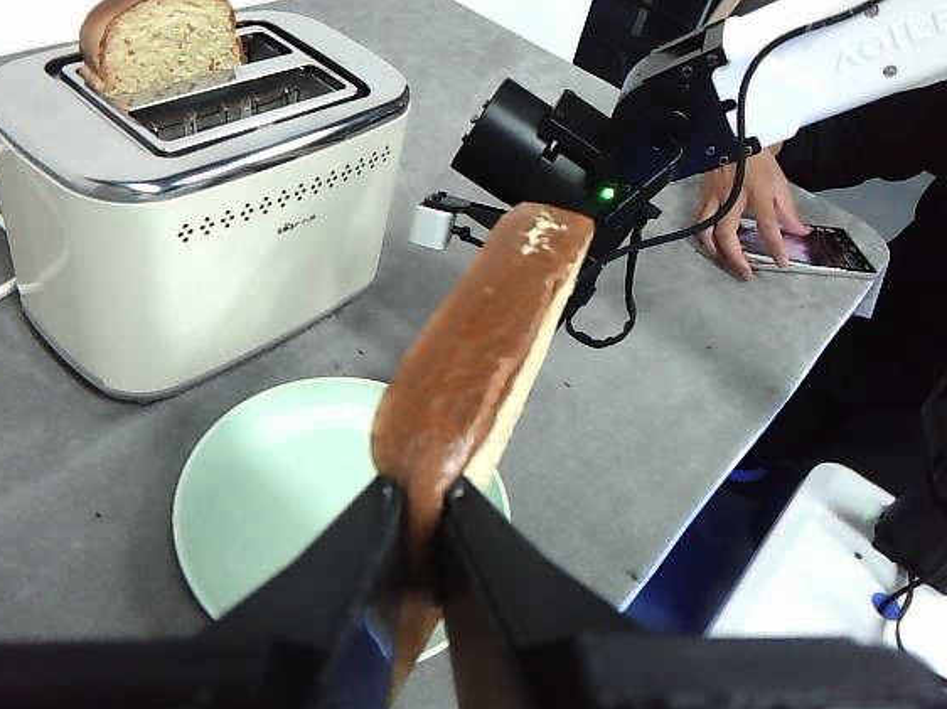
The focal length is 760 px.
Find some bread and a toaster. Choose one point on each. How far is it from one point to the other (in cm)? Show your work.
Bread: pixel (162, 32), depth ~ 45.6 cm
Toaster: pixel (192, 224), depth ~ 41.8 cm
Difference across the image ~ 12.3 cm
Depth difference = 45.6 - 41.8 = 3.8 cm
Straight-line distance = sqrt(difference across the image**2 + depth difference**2) = sqrt(12.3**2 + 3.8**2) = 12.9 cm
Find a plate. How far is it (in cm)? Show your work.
Location: (282, 462)
Edges: (180, 565), (366, 379)
Apparent size = sqrt((366 - 180)**2 + (565 - 379)**2) = 263 px
Physical size ~ 17.2 cm
Depth = focal length * physical size / apparent size = 760 * 17.2 / 263 = 49.7 cm
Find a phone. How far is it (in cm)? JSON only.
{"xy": [824, 250], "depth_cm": 82.3}
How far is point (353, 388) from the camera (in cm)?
52.7
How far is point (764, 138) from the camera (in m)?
0.409
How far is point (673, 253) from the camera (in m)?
0.769
